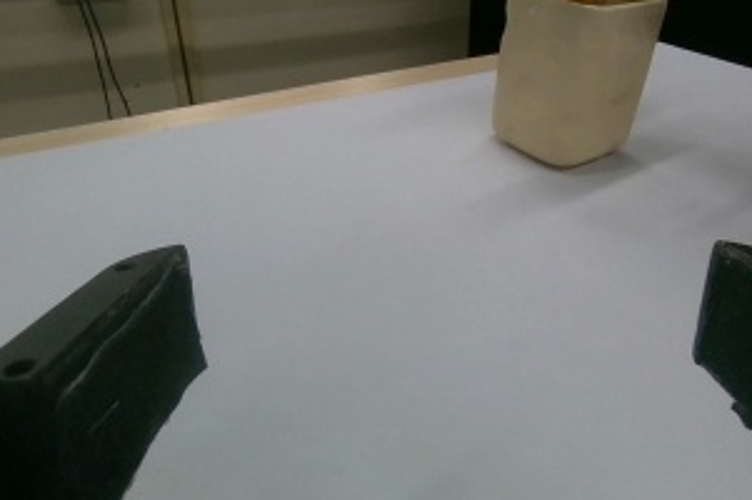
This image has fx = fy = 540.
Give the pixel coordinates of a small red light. not in this picture
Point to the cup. (575, 68)
